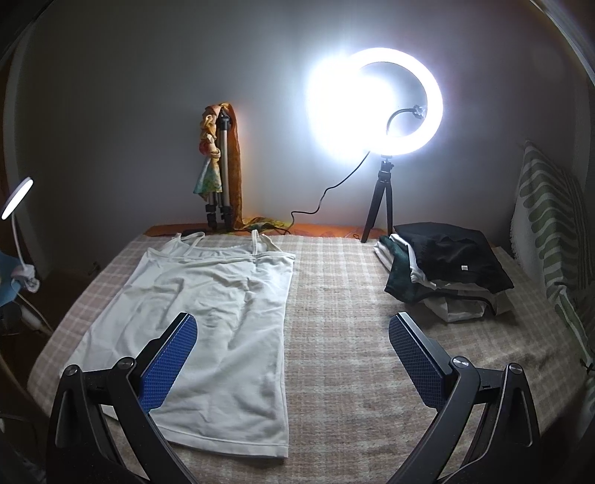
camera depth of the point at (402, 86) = 40 cm
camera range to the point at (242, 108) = 48 cm
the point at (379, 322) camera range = 33 cm
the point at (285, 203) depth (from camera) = 60 cm
